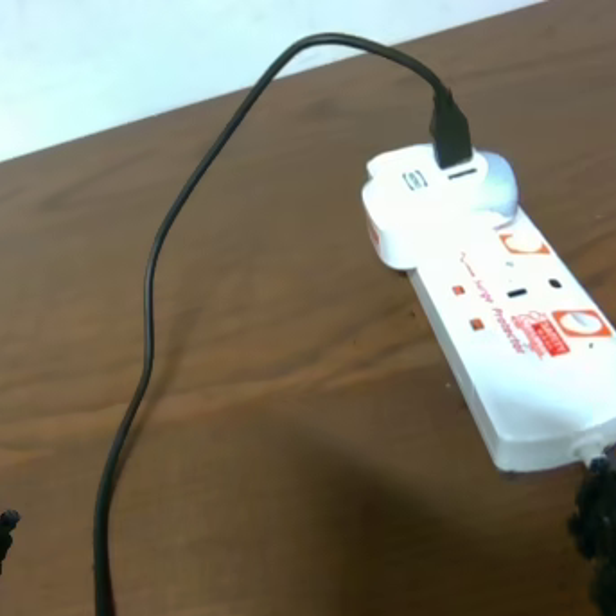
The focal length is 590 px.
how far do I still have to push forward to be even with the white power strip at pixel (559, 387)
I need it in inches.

4.6 in.

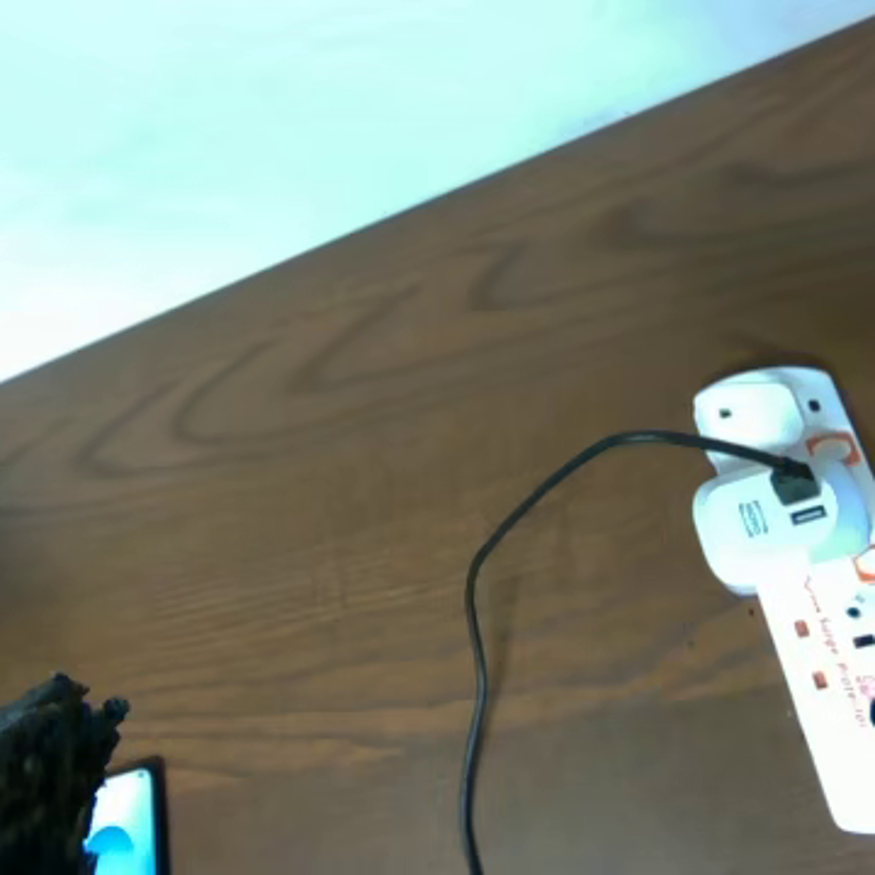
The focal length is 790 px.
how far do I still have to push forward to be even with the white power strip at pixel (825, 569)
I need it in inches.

8.7 in.

